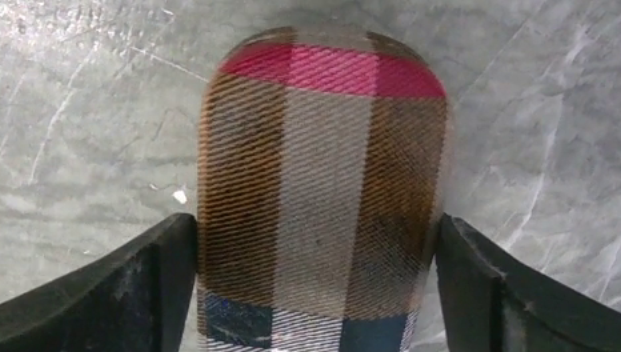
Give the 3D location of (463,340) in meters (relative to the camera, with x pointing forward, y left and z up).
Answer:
(0.115, -0.031, -0.033)

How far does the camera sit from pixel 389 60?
0.402ft

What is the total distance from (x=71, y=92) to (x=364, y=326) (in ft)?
0.322

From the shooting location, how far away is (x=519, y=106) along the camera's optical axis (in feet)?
0.518

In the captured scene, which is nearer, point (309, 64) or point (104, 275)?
point (104, 275)

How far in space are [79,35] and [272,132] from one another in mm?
62

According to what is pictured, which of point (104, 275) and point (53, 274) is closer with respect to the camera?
point (104, 275)

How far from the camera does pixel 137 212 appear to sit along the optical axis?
0.179m

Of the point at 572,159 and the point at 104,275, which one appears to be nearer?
the point at 104,275

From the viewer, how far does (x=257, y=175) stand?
0.128 meters

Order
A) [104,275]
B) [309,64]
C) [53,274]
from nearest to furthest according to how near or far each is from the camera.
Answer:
[104,275], [309,64], [53,274]

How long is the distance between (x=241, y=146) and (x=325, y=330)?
0.163 ft

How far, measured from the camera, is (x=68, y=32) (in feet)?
0.484

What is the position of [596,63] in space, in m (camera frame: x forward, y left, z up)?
(0.150, -0.077, 0.030)

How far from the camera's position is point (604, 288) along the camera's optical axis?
196mm

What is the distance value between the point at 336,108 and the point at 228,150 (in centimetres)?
2.6

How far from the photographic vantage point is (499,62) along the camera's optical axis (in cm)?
15.1

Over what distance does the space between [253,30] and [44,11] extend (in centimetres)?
5.2

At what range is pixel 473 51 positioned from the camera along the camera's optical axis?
5.88 inches

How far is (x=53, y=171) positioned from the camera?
17.1cm

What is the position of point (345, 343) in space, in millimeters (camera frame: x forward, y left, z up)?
(143, -9, -41)

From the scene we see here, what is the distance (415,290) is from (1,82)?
0.395 feet

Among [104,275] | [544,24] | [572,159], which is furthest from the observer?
[572,159]
